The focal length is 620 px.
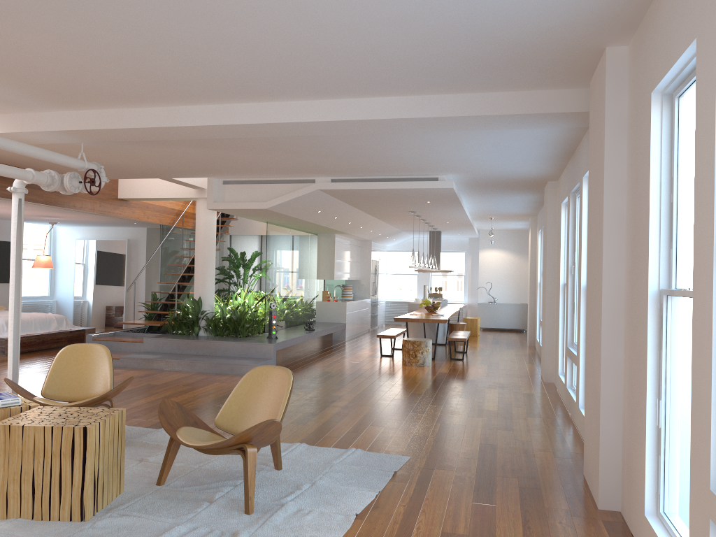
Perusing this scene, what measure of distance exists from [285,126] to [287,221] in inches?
205

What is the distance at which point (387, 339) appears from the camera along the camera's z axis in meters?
13.6

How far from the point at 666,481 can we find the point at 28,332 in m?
10.3

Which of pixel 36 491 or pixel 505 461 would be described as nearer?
pixel 36 491

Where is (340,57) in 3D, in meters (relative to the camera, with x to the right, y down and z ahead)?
(-0.11, -1.38, 4.05)

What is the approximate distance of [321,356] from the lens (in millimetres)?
10438

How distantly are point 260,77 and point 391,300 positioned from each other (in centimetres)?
1399

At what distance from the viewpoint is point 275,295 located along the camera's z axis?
35.9ft

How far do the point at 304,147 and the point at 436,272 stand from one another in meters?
8.95

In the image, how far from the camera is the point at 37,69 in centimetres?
443

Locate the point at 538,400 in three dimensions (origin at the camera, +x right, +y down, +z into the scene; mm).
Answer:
(2056, 1505, 7082)

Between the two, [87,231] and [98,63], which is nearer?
[98,63]

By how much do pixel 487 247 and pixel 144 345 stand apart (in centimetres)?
1033

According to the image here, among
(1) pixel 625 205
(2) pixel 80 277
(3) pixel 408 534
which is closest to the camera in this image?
(3) pixel 408 534

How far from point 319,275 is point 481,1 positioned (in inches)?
408

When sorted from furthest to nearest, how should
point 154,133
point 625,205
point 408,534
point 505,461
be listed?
point 154,133
point 505,461
point 625,205
point 408,534

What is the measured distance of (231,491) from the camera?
385 centimetres

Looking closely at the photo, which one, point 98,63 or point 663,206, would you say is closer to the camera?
point 663,206

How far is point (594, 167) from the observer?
415 centimetres

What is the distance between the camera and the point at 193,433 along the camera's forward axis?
3857 mm

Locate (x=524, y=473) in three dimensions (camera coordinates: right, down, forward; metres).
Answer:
(1.18, 1.45, 4.39)

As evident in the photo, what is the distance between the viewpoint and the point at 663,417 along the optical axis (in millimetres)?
3059

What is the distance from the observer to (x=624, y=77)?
3742 millimetres
